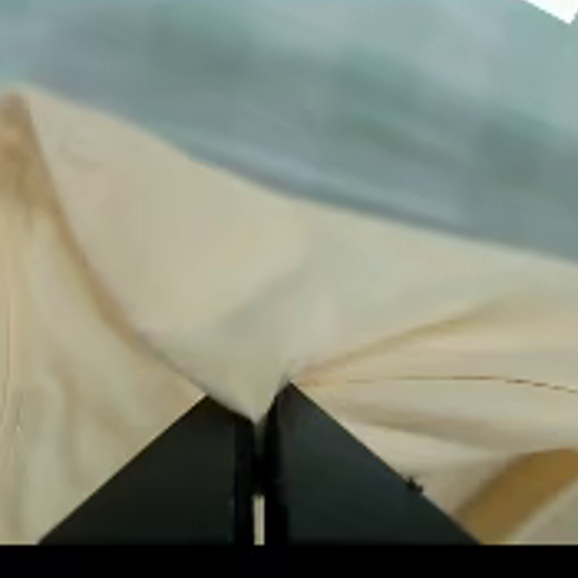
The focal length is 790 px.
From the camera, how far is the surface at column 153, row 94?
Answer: The estimated depth of the surface at column 153, row 94 from the camera is 27.1cm.
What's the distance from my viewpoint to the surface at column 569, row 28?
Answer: The distance from the camera to the surface at column 569, row 28 comes out to 37.2cm.
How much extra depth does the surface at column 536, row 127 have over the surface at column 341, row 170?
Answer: The surface at column 536, row 127 sits deeper in the scene than the surface at column 341, row 170, by 5.3cm.
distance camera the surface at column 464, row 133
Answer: The camera sees the surface at column 464, row 133 at a depth of 34.5cm.
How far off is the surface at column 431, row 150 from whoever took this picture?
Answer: The surface at column 431, row 150 has a depth from the camera of 33.6cm.
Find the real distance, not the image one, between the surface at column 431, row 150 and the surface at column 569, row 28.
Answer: The distance separating the surface at column 431, row 150 and the surface at column 569, row 28 is roughly 10.1cm.
